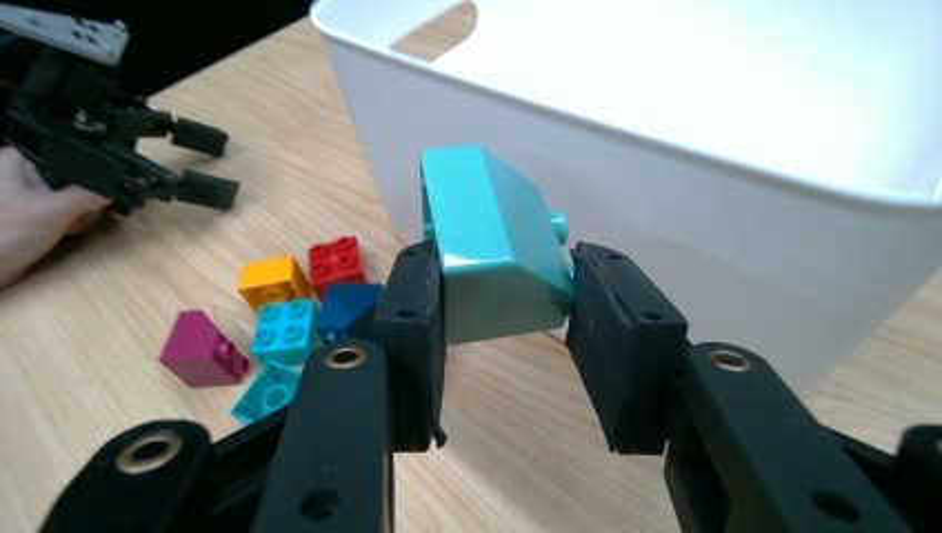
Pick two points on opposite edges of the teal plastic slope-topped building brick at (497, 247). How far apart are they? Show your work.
Actual span ~ 4.6 cm
Opposite edges: (481, 147), (512, 333)
Span in pixels = sqrt((512 - 481)**2 + (333 - 147)**2) = 189 px
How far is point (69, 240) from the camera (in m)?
0.369
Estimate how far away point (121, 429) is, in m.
0.258
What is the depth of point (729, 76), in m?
0.276
